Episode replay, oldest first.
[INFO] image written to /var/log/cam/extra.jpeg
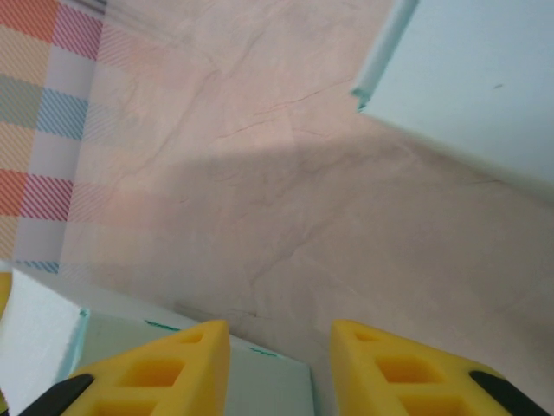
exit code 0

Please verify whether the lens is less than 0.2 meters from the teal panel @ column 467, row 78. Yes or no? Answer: Yes.
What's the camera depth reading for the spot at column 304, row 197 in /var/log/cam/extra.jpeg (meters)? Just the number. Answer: 0.168
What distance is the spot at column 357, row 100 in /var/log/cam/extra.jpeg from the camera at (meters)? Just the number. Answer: 0.151
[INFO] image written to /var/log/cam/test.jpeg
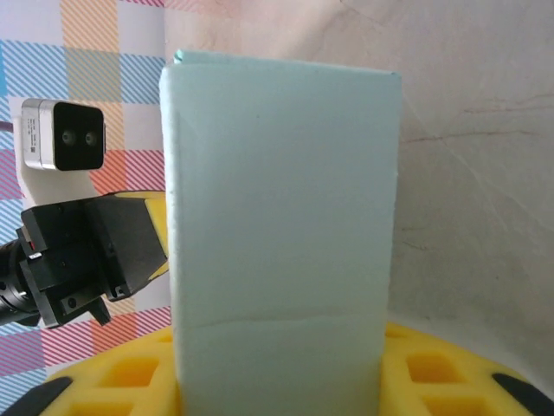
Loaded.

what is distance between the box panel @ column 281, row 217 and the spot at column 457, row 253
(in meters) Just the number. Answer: 0.072
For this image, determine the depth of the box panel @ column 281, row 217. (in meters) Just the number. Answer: 0.060
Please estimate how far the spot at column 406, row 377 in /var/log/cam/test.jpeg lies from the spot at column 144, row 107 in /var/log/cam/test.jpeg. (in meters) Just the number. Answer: 0.687
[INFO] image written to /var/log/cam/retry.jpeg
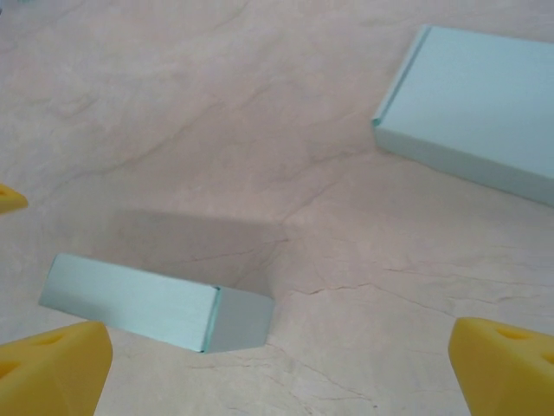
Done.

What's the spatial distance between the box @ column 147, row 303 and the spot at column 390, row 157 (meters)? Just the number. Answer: 0.234
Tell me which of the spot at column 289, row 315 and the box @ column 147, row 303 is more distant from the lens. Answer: spot at column 289, row 315
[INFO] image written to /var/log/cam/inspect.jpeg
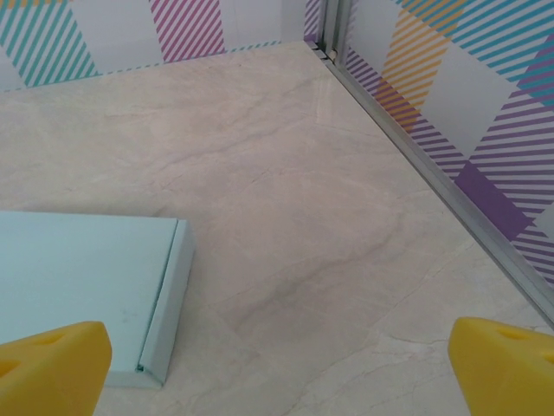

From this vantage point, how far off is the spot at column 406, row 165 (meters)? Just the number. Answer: 0.336
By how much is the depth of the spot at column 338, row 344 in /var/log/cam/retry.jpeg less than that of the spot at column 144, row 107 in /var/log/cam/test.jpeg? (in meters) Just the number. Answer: 0.378
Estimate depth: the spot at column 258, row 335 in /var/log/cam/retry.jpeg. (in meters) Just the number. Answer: 0.278
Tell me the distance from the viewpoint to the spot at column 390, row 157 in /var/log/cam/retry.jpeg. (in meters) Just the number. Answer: 0.307
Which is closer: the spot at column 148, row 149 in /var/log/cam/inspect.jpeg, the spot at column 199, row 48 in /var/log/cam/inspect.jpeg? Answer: spot at column 148, row 149 in /var/log/cam/inspect.jpeg
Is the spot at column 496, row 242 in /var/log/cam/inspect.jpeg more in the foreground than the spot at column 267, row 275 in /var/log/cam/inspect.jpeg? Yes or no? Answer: No.
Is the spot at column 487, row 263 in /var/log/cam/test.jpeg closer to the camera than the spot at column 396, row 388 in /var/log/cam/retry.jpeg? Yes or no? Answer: Yes.
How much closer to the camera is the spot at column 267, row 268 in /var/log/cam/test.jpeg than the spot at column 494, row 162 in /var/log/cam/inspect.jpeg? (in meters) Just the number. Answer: 0.272
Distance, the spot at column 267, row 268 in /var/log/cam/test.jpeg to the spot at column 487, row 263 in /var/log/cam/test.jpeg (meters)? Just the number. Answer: 0.071
